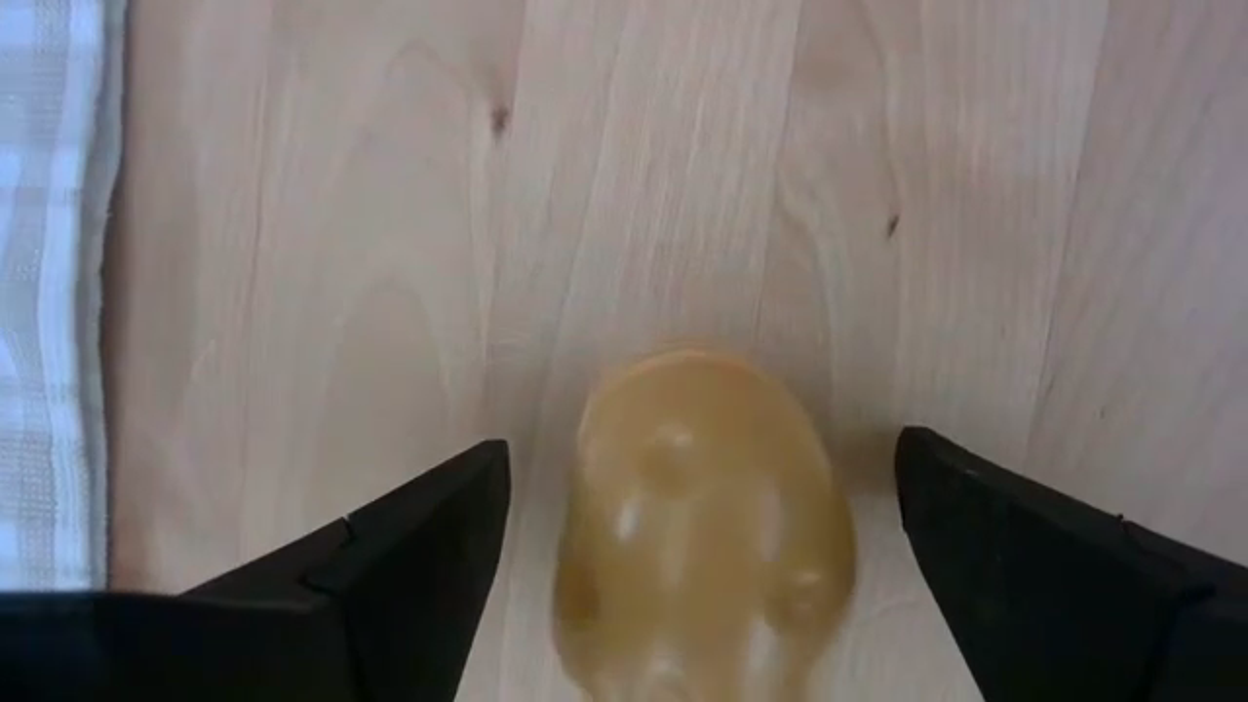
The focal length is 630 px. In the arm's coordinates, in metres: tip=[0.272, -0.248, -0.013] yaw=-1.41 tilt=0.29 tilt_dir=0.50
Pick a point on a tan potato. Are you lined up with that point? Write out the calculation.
Tan potato: at (704, 517)
Spot straight below the gripper: (688, 467)
Offset right in the image ≈ 0.002 m
Offset up in the image ≈ -0.003 m
Image right, in the arm's axes = (cos(yaw), sin(yaw)) = (cos(-1.41), sin(-1.41)) = (0.160, -0.987)
Image up, in the arm's axes = (-sin(yaw), cos(yaw)) = (0.987, 0.160)
Move = offset right × image right + offset up × image up = 0.002 × (0.160, -0.987) + (-0.003) × (0.987, 0.160) = (-0.003, -0.002) m
New position = tip + move = (0.272, -0.248) + (-0.003, -0.002) = (0.269, -0.250) m
Length of the move = √((-0.003)² + (-0.002)²) = 0.004 m
Lined up (within 0.02 m)? 0.004 < 0.02, so yes
